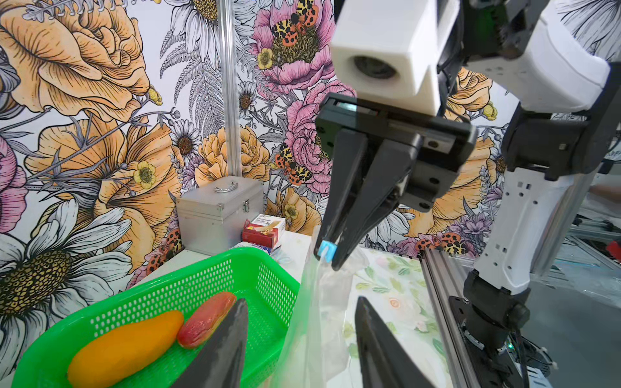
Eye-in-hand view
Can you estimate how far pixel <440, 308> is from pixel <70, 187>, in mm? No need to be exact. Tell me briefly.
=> Looks like 812 mm.
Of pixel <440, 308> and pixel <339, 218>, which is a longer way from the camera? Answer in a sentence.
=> Pixel <440, 308> sits farther back.
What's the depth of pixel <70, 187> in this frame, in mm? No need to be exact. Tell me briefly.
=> Depth: 409 mm.
